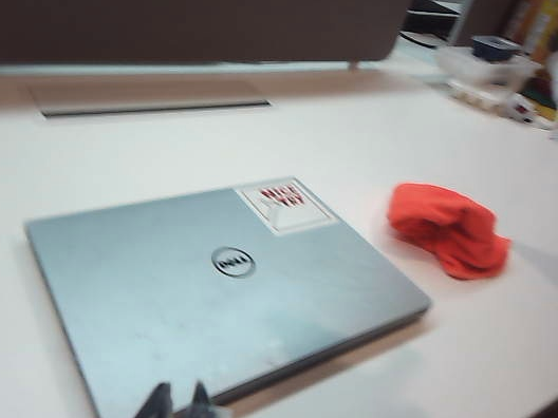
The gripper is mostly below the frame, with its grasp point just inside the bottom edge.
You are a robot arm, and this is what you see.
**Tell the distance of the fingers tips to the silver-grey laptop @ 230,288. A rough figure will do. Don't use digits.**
Thirty-four centimetres

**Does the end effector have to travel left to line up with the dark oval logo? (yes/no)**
No

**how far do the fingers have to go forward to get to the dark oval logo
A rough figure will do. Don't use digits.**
Thirty-one centimetres

